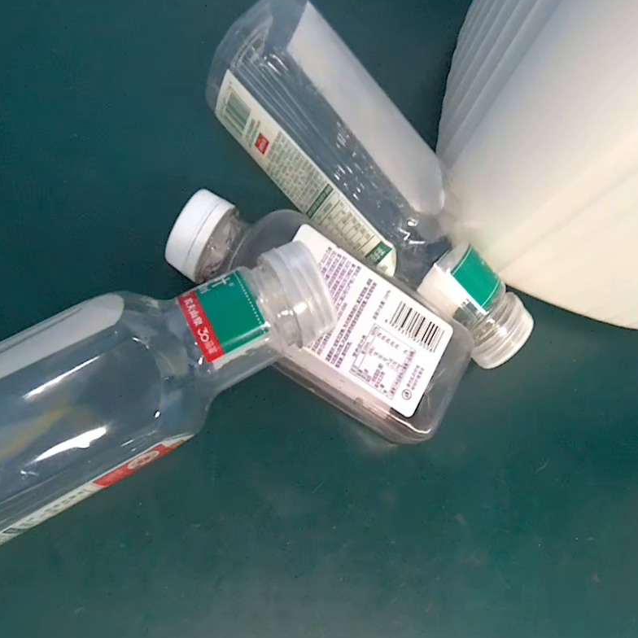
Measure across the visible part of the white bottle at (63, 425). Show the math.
Real size ~ 6.2 cm
Edges: (18, 335), (96, 491)
Size in pixels = sqrt((96 - 18)**2 + (491 - 335)**2) = 174 px
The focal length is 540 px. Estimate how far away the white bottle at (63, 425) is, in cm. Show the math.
Distance from the camera = focal length * real size / size in pixels = 540 * 6.2 / 174 = 19.2 cm
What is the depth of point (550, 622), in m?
0.323
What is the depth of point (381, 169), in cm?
26.5
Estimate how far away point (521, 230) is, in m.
0.282
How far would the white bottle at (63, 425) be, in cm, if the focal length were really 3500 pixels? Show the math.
Distance from the camera = focal length * real size / size in pixels = 3500 * 6.2 / 174 = 124.7 cm
